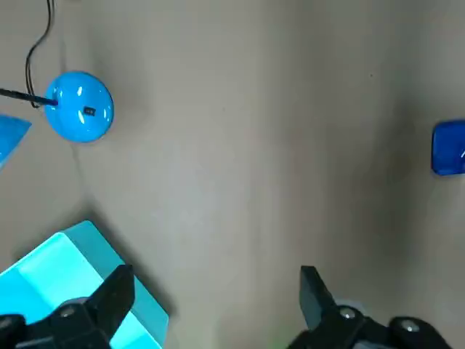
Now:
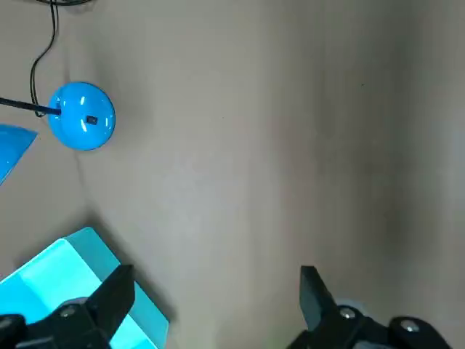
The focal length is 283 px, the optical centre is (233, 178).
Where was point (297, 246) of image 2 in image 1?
[299, 241]
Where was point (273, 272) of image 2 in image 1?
[274, 266]
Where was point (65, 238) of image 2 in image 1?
[62, 232]
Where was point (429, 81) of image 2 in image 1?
[436, 72]
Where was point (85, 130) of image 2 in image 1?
[83, 122]
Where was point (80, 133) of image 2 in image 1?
[77, 124]
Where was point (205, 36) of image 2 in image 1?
[206, 25]
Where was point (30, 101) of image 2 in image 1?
[25, 91]
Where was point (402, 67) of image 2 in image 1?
[408, 57]
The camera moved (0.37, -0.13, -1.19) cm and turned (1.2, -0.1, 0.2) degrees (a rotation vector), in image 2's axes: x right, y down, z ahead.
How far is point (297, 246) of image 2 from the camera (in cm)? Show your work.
In image 1: (299, 241)
Lens distortion: small
With the camera's turn undone = (299, 241) rotated by (-1.2, 0.1, -0.2) degrees = (300, 247)
Parallax in x = 300 − 297 = 3 px, too small to triangulate
Estimated depth ≈ 63.4 cm
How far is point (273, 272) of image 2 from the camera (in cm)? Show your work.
In image 1: (274, 266)
Lens distortion: small
With the camera's turn undone = (274, 266) rotated by (-1.2, 0.1, -0.2) degrees = (275, 272)
Parallax in x = 275 − 273 = 2 px, too small to triangulate
Estimated depth ≈ 64.6 cm
